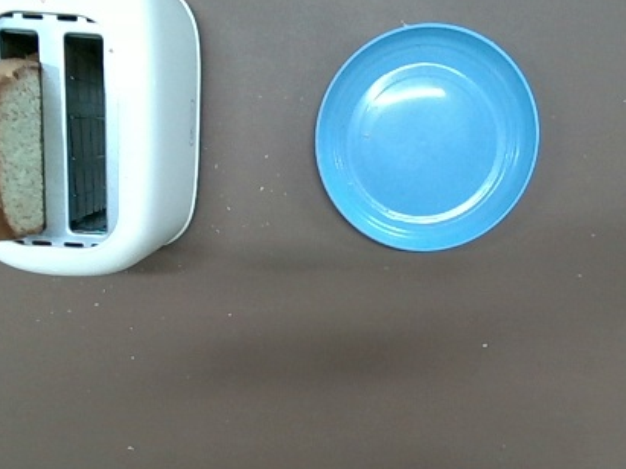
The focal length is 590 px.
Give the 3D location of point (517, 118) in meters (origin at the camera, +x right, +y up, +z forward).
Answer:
(0.182, 0.103, 0.532)

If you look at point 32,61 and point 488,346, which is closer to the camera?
point 32,61

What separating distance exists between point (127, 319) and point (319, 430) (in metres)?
0.224

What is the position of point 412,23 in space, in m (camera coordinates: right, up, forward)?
(0.088, 0.186, 0.534)

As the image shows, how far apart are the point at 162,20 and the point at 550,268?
41.2 cm

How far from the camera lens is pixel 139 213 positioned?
40.1 centimetres

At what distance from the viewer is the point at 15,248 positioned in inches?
15.67

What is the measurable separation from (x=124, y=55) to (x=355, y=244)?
274mm

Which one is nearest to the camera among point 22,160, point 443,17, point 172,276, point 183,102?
point 22,160

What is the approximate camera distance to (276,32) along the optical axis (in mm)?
534

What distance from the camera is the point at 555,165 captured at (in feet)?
1.822

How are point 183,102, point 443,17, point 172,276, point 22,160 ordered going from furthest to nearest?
point 172,276 → point 443,17 → point 183,102 → point 22,160

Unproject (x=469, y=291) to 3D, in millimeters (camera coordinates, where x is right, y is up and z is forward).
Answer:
(154, -56, 575)

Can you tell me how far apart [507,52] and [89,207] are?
15.12 inches

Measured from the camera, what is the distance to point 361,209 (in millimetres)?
547

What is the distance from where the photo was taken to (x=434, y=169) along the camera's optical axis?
547 mm

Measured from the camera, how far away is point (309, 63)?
21.19 inches

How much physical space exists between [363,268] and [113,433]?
1.012 feet

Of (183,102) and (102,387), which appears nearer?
(183,102)

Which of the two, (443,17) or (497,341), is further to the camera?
(497,341)

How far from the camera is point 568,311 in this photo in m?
0.579

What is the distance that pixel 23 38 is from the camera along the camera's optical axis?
0.410m

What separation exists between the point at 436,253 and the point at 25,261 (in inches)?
14.04
